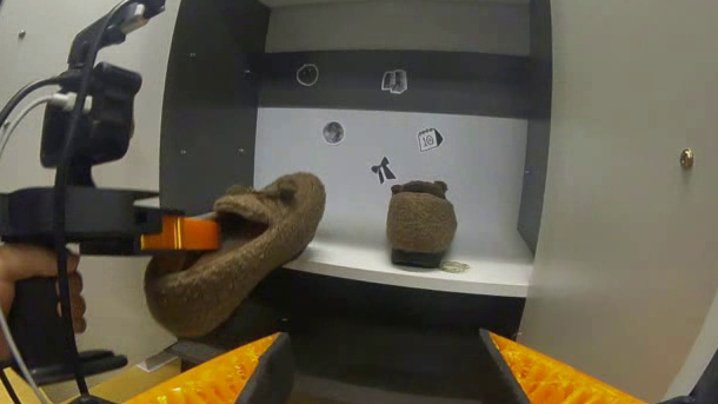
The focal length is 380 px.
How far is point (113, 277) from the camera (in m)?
0.342
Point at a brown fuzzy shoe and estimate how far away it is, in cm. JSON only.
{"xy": [418, 218], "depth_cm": 39.2}
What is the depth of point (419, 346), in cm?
51.0
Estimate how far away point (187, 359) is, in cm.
41.5
